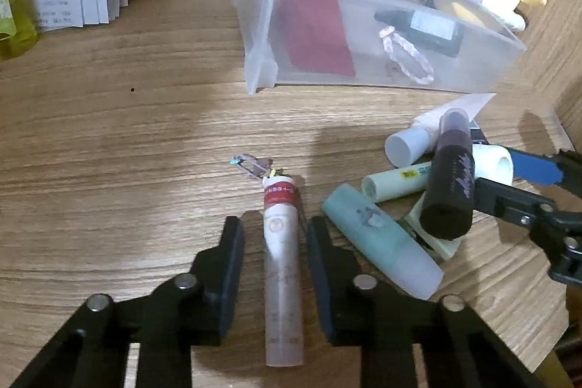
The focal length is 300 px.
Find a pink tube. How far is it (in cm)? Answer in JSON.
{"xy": [283, 273], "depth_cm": 10.9}
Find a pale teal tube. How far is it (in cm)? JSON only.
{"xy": [378, 244], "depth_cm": 12.5}
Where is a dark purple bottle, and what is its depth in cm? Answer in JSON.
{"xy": [452, 177], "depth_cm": 12.1}
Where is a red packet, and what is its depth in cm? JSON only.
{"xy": [315, 29], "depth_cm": 15.9}
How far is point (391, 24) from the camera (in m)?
0.164
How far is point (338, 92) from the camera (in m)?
0.205
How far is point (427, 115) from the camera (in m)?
0.192
